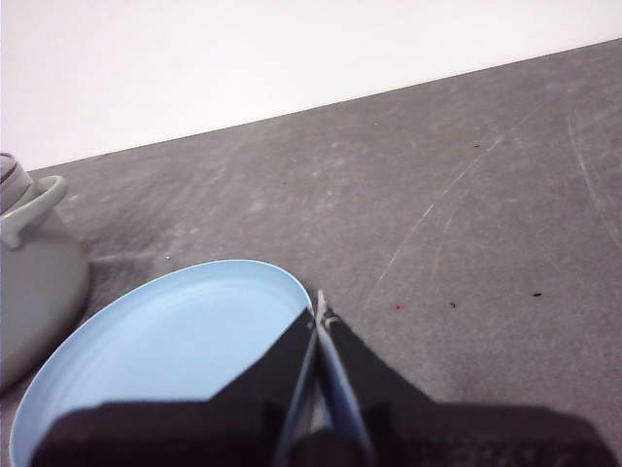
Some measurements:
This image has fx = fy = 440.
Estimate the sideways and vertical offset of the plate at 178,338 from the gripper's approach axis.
10.7 cm to the left, 12.5 cm down.

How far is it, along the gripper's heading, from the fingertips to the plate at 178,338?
16.9 cm.

